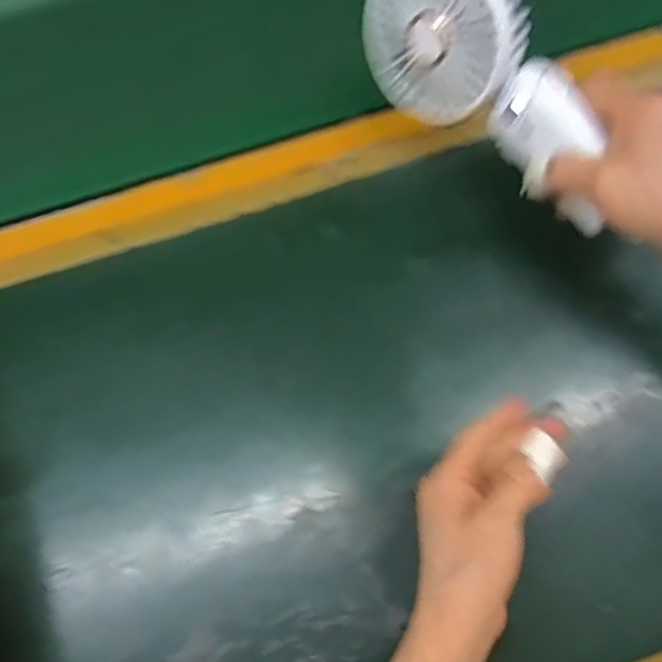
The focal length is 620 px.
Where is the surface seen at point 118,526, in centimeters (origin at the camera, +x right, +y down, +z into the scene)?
(-12.7, 12.3, 40.2)

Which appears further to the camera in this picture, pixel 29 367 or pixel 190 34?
pixel 190 34

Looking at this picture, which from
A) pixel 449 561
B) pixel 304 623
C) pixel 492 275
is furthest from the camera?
pixel 492 275

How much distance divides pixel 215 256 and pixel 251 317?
0.151 feet

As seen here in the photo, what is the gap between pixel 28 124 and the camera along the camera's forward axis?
2.062ft

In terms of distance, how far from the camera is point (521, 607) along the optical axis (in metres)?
0.368

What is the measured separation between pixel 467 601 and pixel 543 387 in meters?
0.157

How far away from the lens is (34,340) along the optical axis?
1.370ft

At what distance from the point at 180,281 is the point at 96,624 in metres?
0.218

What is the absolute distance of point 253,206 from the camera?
433 millimetres

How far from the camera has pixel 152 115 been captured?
68.1cm

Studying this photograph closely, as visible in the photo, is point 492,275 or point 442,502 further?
point 492,275

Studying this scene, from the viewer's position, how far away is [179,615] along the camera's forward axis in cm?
38.3

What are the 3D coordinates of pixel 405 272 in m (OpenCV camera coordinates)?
(0.052, -0.038, 0.412)

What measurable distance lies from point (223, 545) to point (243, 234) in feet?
0.652

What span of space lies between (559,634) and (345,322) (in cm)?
24.1

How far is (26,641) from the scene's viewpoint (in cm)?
39.7

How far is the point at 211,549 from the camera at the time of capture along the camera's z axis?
1.265 ft

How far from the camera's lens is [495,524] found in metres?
0.287

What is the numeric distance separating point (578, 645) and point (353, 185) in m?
0.326

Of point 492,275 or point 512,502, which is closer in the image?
point 512,502

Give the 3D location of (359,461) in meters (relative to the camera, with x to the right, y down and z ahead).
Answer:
(0.021, 0.084, 0.392)

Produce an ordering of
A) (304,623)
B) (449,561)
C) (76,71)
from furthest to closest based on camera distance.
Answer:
1. (76,71)
2. (304,623)
3. (449,561)
